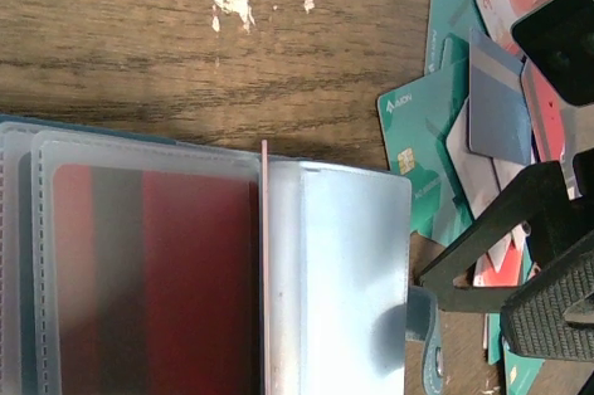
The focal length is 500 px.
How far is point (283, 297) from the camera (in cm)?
11.8
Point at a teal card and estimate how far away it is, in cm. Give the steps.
Location: (419, 111)
Edges: (422, 78), (426, 236)
Size in the image = √((426 − 422)² + (236 − 78)²) = 158 px
True size ≈ 6.3 cm
Depth = focal length × true size ÷ size in the image = 500 × 6.3 ÷ 158 = 19.9 cm
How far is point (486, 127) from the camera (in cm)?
23.0
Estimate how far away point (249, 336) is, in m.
0.11
